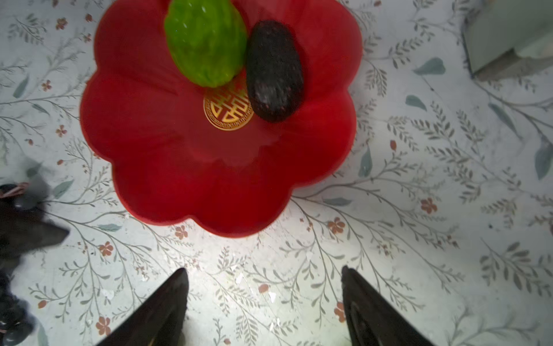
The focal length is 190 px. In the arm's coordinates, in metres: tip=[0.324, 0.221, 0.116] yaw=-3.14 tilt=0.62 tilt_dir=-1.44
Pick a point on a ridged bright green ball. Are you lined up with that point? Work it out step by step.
Ridged bright green ball: pixel (206, 42)
Where the gripper would land if lowered vertically: (273, 237)
Offset right in the image ≈ -0.053 m
Offset up in the image ≈ 0.159 m
Image right, in the arm's axes = (cos(yaw), sin(yaw)) = (cos(-3.14), sin(-3.14)) = (-1.000, -0.002)
Image up, in the arm's axes = (-sin(yaw), cos(yaw)) = (0.002, -1.000)
Move = offset right * image right + offset up * image up = -0.053 * (-1.000, -0.002) + 0.159 * (0.002, -1.000) = (0.053, -0.159) m
Goal = tip + move = (0.324, 0.221) + (0.053, -0.159) = (0.377, 0.062) m
Distance to move = sqrt(0.053^2 + (-0.159)^2) = 0.168 m
Lined up (within 0.02 m)? 0.168 >= 0.02, so no
